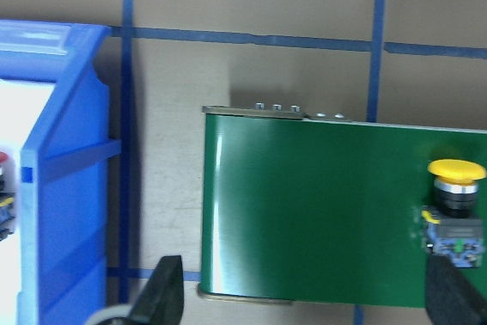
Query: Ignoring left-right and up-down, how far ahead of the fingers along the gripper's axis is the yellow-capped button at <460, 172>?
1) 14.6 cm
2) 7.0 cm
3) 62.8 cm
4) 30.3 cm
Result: 1
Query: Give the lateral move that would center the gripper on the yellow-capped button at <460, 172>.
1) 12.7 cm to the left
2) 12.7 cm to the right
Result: 2
